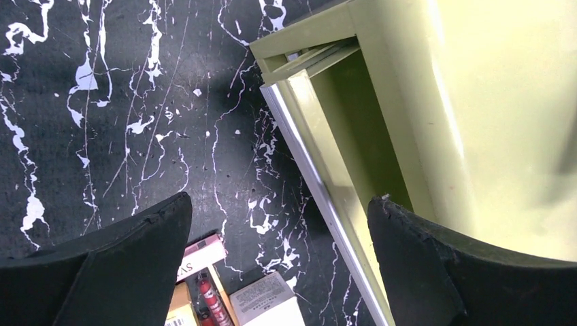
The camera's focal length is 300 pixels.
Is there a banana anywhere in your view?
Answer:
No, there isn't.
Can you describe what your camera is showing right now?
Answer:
A cream-coloured cabinet with a partly open drawer stands on a black, white-veined surface, with a few small boxes and a red item at the bottom and two dark gripper fingers in the foreground.
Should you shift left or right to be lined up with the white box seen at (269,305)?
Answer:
left
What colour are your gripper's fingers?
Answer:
They are black.
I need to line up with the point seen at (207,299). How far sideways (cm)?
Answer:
left 7.1
